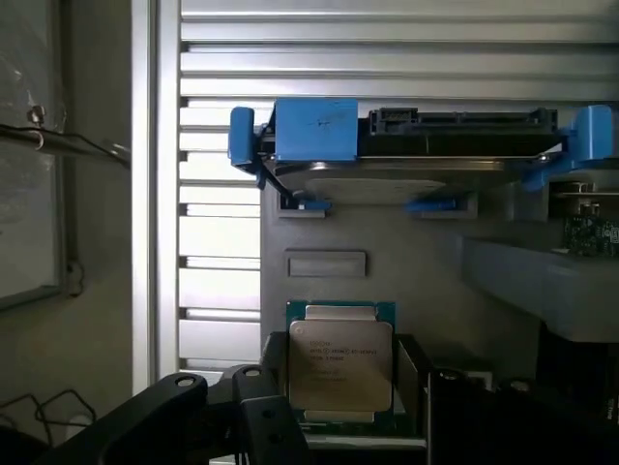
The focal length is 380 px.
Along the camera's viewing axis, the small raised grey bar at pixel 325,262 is 10.5 in out.
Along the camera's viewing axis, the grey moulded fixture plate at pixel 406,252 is 10.7 in out.
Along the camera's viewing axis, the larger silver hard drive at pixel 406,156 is 4.9 in out.
